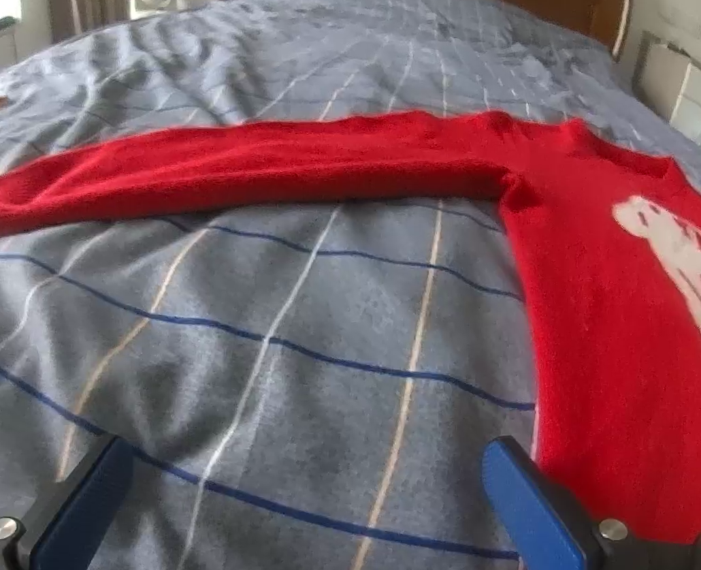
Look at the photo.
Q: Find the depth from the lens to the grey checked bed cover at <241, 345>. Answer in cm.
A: About 13.3 centimetres.
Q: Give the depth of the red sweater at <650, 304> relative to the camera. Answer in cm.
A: About 17.0 centimetres.
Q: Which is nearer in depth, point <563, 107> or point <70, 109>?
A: Point <70, 109>.
